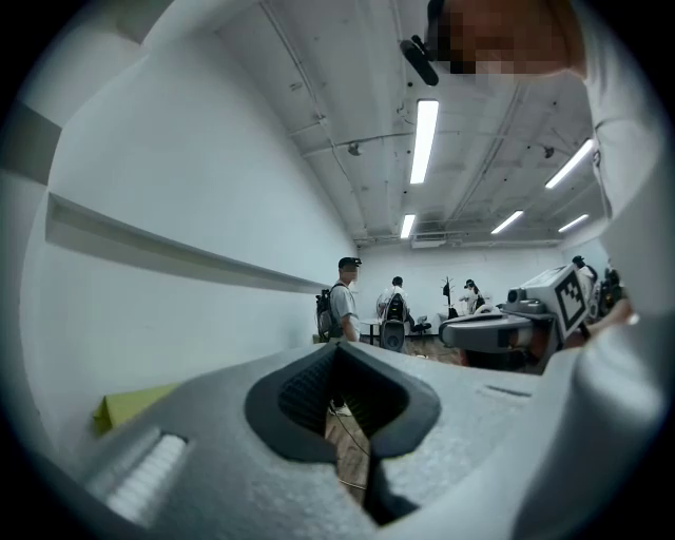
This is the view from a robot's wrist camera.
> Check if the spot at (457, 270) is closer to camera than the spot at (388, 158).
No.
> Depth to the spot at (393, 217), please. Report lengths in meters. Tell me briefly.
About 3.74 meters from the camera.
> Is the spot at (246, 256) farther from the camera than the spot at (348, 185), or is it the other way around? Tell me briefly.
the spot at (348, 185)
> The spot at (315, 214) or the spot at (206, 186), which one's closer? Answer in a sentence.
The spot at (206, 186) is closest.
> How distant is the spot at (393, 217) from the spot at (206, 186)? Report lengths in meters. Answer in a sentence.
They're about 3.80 meters apart.
